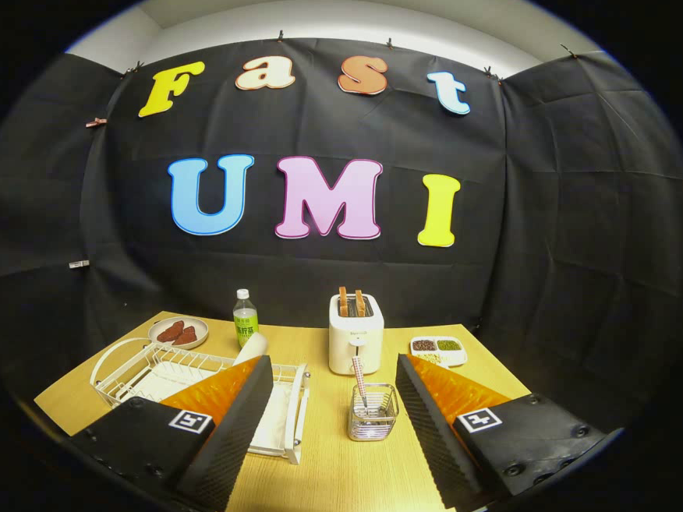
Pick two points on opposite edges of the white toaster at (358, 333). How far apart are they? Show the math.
Actual span ≈ 11.4 cm
Opposite edges: (329, 333), (382, 333)
Apparent span = 382 - 329 = 53 px
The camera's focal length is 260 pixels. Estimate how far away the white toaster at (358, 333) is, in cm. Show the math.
Depth = focal length × actual span / apparent span = 260 × 11.4 / 53 = 55.9 cm
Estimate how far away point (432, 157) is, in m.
0.837
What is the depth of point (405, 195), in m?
0.852
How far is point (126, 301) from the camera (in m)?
0.808
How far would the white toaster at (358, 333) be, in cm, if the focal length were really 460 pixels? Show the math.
Depth = focal length × actual span / apparent span = 460 × 11.4 / 53 = 98.9 cm
